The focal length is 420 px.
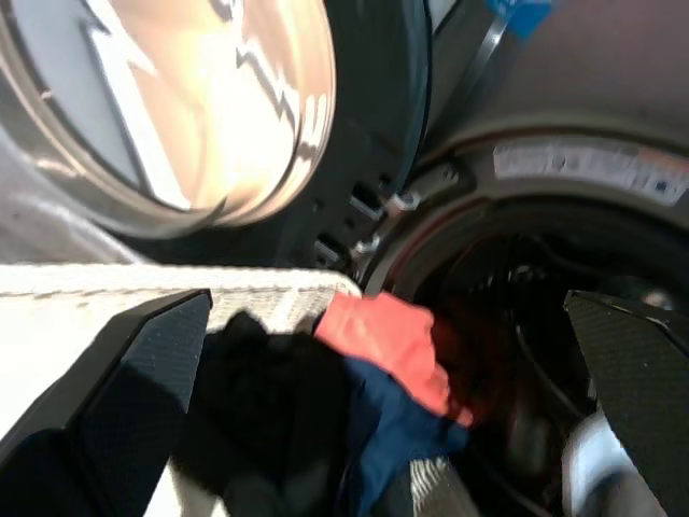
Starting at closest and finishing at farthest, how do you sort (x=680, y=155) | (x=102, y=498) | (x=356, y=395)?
(x=102, y=498) → (x=680, y=155) → (x=356, y=395)

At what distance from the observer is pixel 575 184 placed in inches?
10.59

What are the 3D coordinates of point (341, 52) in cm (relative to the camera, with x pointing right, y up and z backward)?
(0.0, 13.5, -27.1)

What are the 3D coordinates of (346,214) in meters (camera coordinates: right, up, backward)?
(0.004, 0.039, -0.350)

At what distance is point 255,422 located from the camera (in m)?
0.28

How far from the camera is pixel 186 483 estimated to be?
0.863 ft

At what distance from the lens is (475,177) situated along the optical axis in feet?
1.05

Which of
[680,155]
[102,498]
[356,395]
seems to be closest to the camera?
[102,498]

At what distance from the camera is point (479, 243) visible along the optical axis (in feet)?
1.11

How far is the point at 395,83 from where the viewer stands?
0.27 metres

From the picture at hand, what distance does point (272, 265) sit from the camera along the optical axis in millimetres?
403

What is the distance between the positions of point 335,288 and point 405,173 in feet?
0.39

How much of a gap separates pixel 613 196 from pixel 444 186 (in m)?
0.12

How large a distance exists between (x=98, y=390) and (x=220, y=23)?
267mm

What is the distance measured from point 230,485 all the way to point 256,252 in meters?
0.20

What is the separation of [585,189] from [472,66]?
0.12 meters

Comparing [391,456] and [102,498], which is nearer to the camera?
[102,498]

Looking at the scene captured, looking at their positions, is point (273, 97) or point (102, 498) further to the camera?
point (273, 97)

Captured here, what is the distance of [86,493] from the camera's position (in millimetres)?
64

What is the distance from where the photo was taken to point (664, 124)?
0.746 ft

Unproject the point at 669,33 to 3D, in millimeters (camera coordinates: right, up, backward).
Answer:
(172, 119, -219)

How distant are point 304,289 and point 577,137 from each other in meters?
0.22

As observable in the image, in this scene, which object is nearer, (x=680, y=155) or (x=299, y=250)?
(x=680, y=155)
